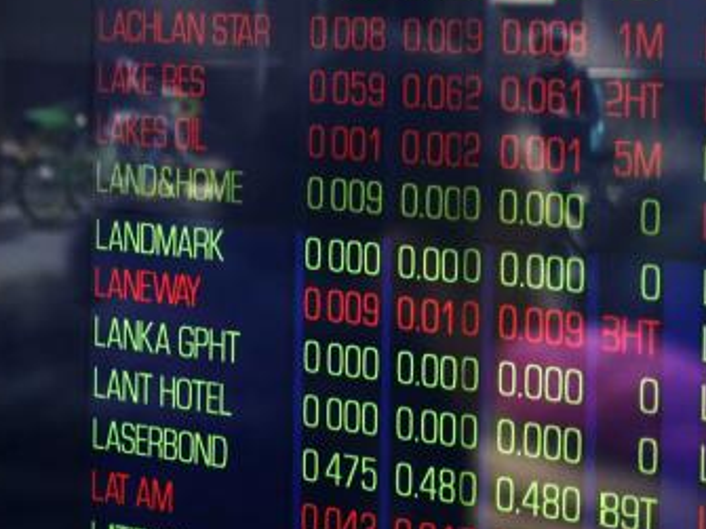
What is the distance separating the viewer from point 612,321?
13.2 ft

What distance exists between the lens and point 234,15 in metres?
4.60

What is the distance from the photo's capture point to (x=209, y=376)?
470 cm

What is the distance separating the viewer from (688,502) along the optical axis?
395 centimetres

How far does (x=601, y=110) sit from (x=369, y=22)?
0.50 metres

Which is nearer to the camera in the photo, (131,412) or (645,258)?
(645,258)

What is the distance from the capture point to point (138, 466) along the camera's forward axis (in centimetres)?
484

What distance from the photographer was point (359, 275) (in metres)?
4.44

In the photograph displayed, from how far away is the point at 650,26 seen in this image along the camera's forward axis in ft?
12.9

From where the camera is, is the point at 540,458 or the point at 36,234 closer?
the point at 540,458

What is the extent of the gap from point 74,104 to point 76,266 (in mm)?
253

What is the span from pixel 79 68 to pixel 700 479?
4.75ft

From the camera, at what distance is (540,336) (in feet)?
13.6

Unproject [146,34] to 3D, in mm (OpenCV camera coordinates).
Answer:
(-309, -344, 4781)

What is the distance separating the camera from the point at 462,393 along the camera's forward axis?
4294 mm

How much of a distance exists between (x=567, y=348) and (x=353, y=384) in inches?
17.9

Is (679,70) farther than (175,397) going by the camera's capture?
No

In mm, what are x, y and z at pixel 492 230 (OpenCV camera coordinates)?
(185, -45, 4227)

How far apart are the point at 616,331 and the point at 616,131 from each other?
0.26 metres

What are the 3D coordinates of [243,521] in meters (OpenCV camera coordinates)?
(-0.16, 0.37, 4.65)

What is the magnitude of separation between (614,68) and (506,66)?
0.22m
